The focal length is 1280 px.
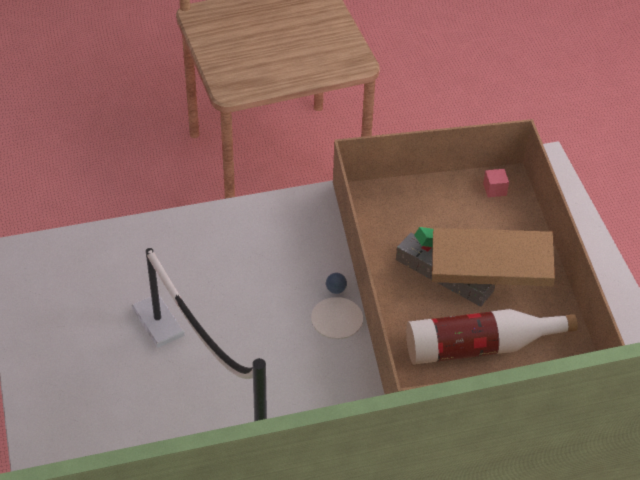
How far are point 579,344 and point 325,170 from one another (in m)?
1.442

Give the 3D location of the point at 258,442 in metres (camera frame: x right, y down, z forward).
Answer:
(-0.072, 0.238, 1.503)

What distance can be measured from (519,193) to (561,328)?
37.9 centimetres

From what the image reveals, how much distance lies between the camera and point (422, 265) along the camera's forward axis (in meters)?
2.392

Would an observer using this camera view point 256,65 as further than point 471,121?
No

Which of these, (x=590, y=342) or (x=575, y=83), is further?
(x=575, y=83)

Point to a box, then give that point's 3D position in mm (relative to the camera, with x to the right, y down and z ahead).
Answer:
[493, 257], at (314, 32, 2314)

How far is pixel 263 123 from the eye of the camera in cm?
374.6

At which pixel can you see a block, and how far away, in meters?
(496, 183), 2.522 meters

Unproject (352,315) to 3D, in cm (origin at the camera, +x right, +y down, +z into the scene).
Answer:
(6.0, 13.8, 234.1)

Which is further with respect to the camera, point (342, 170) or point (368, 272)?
point (342, 170)

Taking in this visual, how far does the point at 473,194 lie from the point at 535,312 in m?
0.313

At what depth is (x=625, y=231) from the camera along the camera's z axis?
137.31 inches

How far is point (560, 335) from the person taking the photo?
91.39 inches

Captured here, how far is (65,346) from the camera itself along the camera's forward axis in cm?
228.7

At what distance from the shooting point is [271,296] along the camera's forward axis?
2.373 metres

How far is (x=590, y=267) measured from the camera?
2.278 m

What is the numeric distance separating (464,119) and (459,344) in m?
1.647

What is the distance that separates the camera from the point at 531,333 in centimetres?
225.7
